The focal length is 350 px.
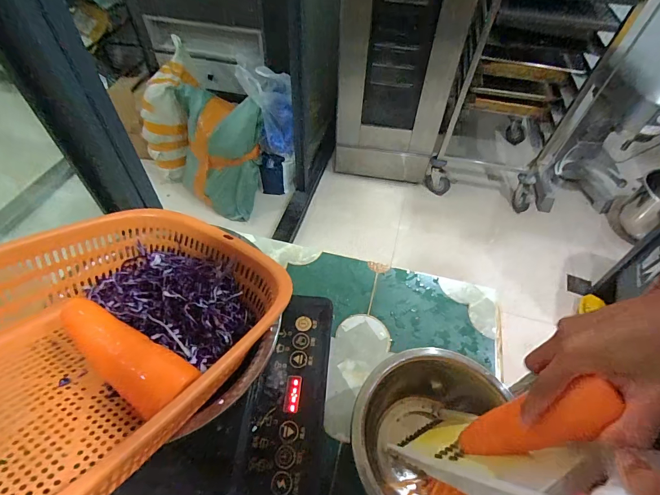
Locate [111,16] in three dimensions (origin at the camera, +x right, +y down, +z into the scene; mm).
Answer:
(-1347, -1430, 2157)

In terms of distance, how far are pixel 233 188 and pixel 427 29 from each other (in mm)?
1119

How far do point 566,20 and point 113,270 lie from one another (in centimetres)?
154.6

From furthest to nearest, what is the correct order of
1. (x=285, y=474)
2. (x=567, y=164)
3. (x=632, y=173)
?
(x=632, y=173) > (x=567, y=164) > (x=285, y=474)

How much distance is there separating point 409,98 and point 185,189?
1.27 m

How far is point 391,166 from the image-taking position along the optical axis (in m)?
1.86

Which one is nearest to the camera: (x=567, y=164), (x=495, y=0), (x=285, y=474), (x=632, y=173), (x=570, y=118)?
(x=285, y=474)

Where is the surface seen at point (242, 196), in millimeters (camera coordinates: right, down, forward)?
(-418, -243, 1666)

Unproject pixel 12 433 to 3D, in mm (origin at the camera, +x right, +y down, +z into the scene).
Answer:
(-247, 144, 271)

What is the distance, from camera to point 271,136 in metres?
1.59

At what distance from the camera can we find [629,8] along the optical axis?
112.4cm

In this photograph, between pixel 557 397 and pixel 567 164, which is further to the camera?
pixel 567 164

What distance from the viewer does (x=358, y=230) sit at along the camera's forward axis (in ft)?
6.16

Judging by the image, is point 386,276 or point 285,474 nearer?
point 285,474

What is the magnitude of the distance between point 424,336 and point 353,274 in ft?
0.51

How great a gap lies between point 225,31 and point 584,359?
6.970 ft

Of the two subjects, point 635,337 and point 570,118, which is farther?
point 570,118

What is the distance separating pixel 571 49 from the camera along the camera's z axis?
4.119 feet

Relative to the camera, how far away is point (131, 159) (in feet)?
1.79

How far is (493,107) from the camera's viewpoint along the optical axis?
156.5 centimetres

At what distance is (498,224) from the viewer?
1847mm

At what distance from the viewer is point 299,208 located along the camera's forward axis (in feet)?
6.05

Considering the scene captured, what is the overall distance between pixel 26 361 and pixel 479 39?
1558 mm
